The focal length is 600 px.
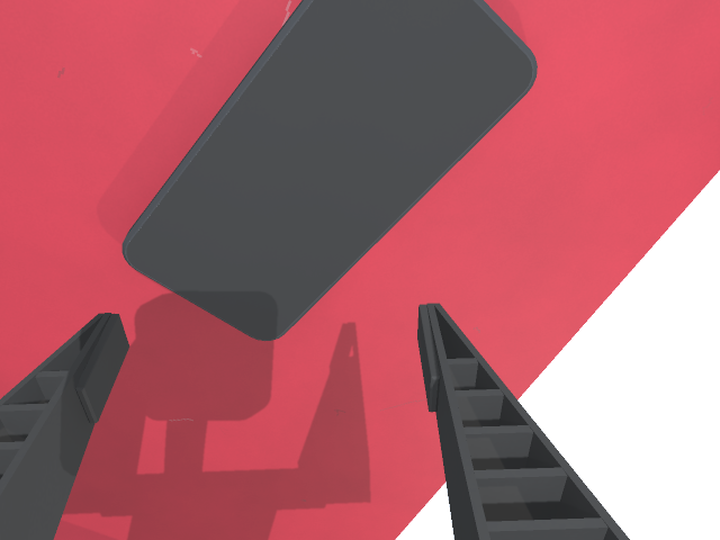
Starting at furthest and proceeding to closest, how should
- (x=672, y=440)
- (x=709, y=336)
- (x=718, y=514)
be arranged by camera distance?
(x=718, y=514) > (x=672, y=440) > (x=709, y=336)

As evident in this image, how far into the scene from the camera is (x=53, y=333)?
9.44 inches

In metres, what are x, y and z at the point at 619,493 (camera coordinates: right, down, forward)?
(0.137, 0.118, 0.317)

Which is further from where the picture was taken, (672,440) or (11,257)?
(672,440)

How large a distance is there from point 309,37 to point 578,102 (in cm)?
9.1

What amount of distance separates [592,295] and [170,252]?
0.541 ft

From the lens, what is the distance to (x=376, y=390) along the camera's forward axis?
0.266 m

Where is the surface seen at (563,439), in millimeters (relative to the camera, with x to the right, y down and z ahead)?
(99, 82, 291)

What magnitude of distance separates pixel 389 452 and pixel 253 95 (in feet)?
0.604

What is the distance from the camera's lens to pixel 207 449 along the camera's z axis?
0.282m

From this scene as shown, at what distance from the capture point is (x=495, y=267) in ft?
0.761

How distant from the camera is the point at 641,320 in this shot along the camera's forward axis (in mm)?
251

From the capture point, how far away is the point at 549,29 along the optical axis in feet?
0.603

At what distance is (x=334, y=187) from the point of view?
0.201 m

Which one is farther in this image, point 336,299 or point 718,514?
point 718,514

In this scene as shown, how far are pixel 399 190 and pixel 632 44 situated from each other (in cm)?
8.6

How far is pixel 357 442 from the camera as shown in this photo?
28.5cm
